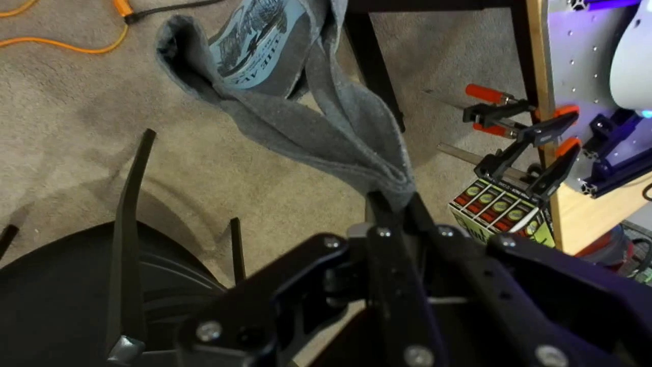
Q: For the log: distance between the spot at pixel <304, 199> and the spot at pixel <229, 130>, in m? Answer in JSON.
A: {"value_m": 0.375}
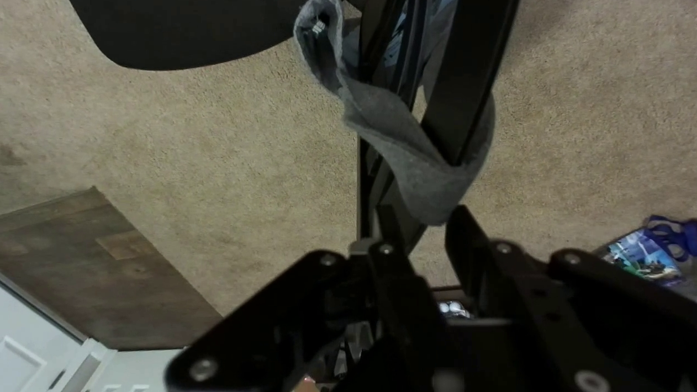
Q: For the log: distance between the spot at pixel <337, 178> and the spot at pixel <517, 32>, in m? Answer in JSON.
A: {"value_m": 0.676}
